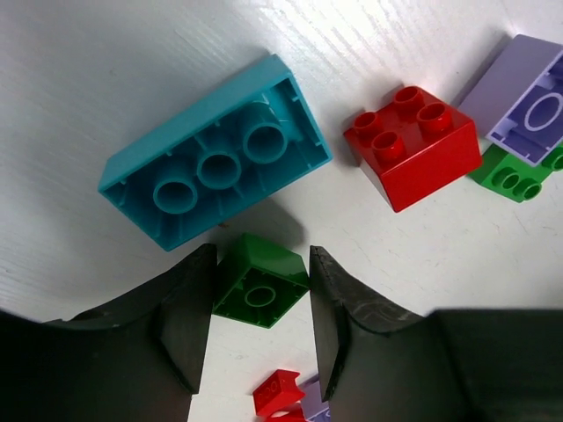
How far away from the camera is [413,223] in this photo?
0.169 metres

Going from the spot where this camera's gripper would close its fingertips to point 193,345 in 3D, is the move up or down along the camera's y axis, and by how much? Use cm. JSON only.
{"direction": "down", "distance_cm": 2.4}

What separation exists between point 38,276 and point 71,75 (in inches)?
3.45

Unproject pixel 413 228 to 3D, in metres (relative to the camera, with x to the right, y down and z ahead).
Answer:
(0.069, 0.007, 0.171)

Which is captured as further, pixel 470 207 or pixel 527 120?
pixel 470 207

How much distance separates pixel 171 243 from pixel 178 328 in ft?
0.114

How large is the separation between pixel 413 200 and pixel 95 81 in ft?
0.350

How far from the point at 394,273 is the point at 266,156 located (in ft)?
0.393

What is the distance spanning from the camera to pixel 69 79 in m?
0.101

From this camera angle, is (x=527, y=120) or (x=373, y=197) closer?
(x=527, y=120)

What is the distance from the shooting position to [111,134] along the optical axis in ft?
0.371

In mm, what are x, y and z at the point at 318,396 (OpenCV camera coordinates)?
(30, 124, 234)

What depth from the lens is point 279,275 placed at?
0.439 feet

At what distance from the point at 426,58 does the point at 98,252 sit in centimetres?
14.5

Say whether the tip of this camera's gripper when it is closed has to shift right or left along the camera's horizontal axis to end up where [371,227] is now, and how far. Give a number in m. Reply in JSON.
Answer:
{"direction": "right", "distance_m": 0.051}

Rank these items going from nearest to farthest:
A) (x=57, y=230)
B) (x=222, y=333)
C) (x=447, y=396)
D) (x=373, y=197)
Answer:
(x=447, y=396), (x=57, y=230), (x=373, y=197), (x=222, y=333)

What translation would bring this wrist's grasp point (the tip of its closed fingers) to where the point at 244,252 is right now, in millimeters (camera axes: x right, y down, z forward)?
(-6, -2, -13)

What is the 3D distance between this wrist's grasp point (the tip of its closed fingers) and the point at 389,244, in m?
0.068

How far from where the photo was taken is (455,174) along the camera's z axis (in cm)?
11.2

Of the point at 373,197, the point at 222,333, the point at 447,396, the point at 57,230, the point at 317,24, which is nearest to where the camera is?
the point at 447,396

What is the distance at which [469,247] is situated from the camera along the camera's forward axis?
0.624 ft

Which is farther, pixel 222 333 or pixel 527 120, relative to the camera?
pixel 222 333

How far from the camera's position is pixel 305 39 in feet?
0.352

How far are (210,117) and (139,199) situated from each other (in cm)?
3.7

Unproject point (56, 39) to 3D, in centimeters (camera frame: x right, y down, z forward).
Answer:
(-6.0, -4.8, 9.4)

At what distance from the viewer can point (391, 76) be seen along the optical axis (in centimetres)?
12.0

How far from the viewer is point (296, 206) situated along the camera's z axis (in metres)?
0.147
